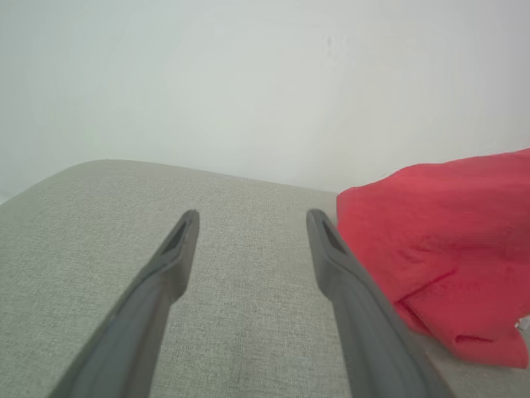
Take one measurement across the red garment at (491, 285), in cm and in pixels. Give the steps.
Actual span ≈ 17.1 cm
Edge pixels: (466, 158), (508, 365)
Span in pixels = √((508 - 466)² + (365 - 158)²) = 211 px
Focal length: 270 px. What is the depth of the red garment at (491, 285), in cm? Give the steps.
Depth = focal length · actual span / span in pixels = 270 · 17.1 / 211 = 21.9 cm
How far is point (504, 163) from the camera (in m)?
0.221
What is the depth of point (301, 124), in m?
0.569
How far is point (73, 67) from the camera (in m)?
0.550
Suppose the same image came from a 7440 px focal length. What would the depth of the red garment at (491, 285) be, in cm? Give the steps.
Depth = focal length · actual span / span in pixels = 7440 · 17.1 / 211 = 603.0 cm
